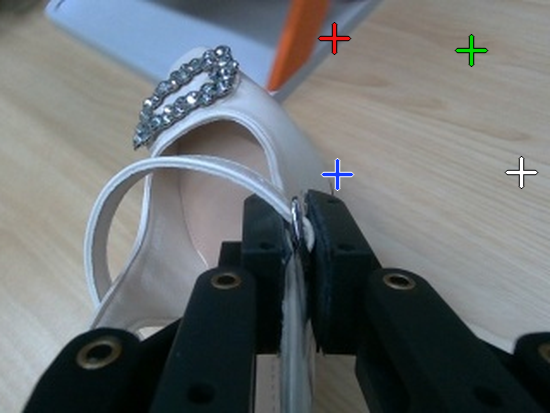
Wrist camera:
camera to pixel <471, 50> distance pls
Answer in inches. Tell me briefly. The camera is 10 inches from pixel <471, 50>.
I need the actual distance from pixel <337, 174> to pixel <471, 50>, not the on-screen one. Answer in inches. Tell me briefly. It's about 5 inches.
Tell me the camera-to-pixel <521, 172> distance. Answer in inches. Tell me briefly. Maybe 8 inches.
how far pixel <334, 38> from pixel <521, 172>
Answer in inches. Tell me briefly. 6 inches or so.
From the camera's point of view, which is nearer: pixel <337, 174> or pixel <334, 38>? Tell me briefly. Pretty sure it's pixel <337, 174>.
